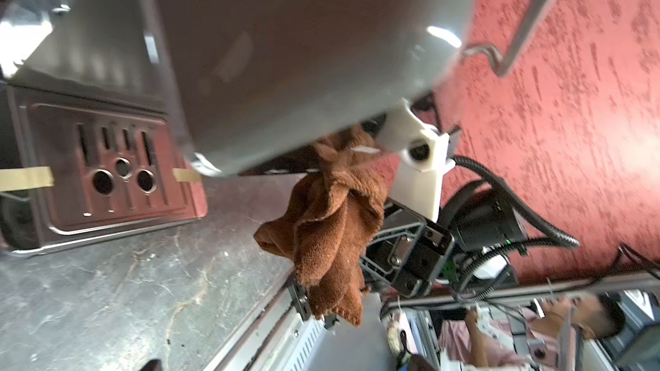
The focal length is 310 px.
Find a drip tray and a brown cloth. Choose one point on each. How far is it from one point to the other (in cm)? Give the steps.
Drip tray: pixel (106, 149), depth ~ 23.7 cm
Brown cloth: pixel (326, 228), depth ~ 21.8 cm
Gap in the image plane ~ 17.8 cm
Depth gap = 23.7 - 21.8 = 1.9 cm
Straight-line distance = sqrt(gap in the image plane**2 + depth gap**2) = sqrt(17.8**2 + 1.9**2) = 17.9 cm
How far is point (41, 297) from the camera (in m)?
0.210
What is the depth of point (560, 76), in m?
0.586
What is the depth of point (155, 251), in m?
0.293
